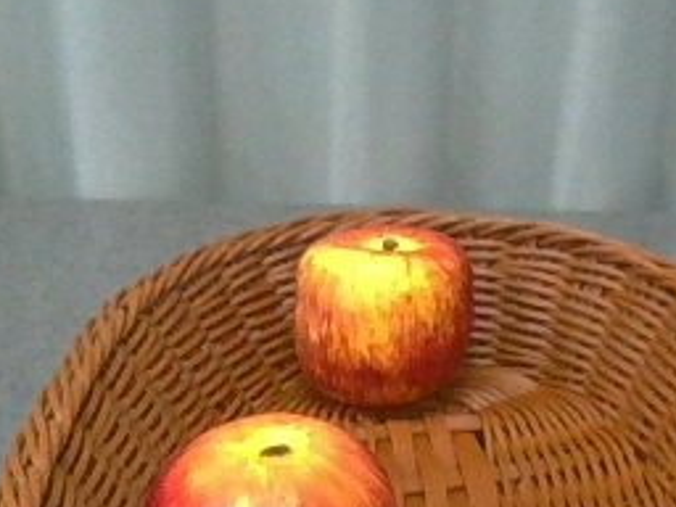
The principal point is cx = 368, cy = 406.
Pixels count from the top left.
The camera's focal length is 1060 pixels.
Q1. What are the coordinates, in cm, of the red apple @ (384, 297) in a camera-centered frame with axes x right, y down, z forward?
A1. 0.6, -3.9, 37.7

